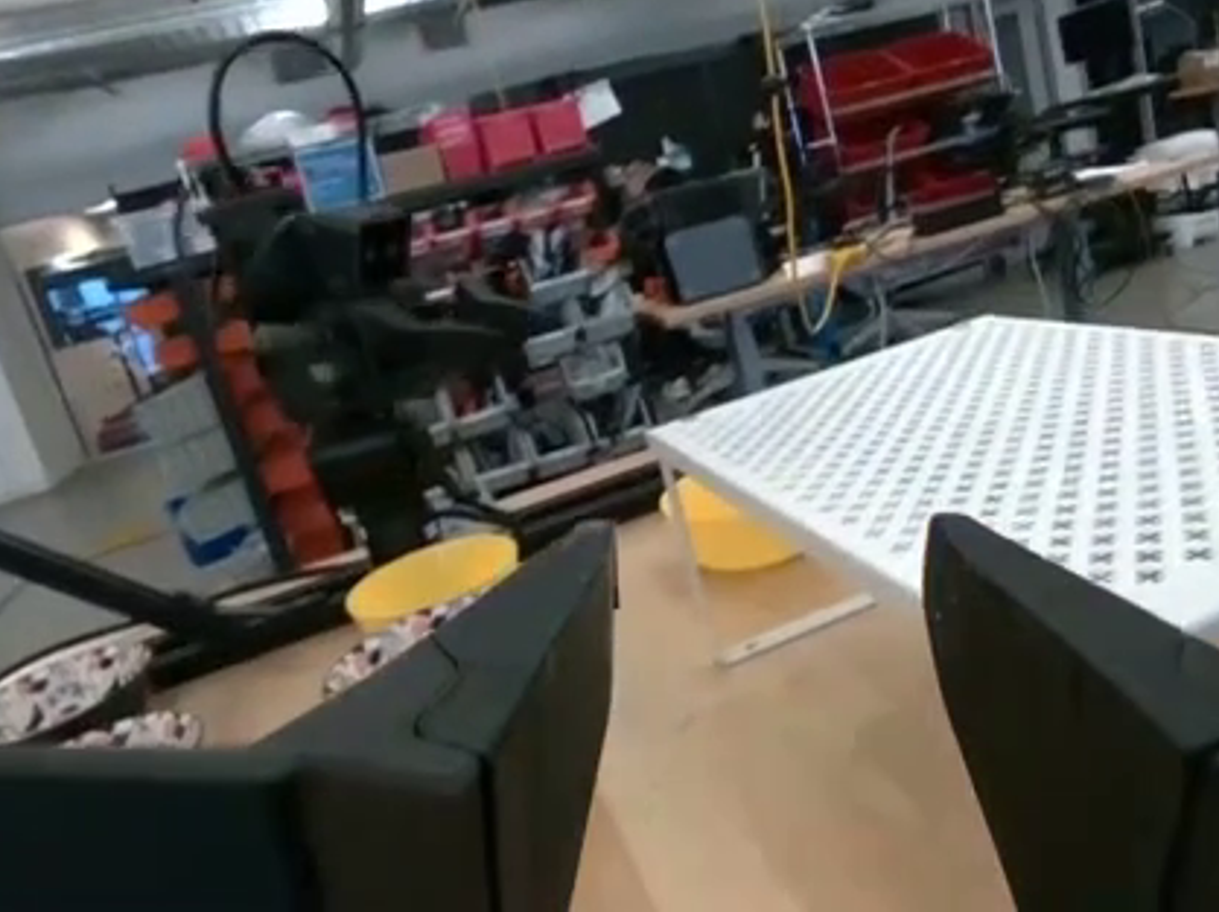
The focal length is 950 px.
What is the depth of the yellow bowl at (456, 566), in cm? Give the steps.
Physical span ≈ 11.5 cm
Edges: (349, 608), (515, 545)
Span in the image = √((515 − 349)² + (608 − 545)²) = 178 px
Depth = focal length × physical span ÷ span in the image = 950 × 11.5 ÷ 178 = 61.4 cm
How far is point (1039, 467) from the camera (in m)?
0.318
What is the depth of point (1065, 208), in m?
2.854
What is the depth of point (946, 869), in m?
0.336
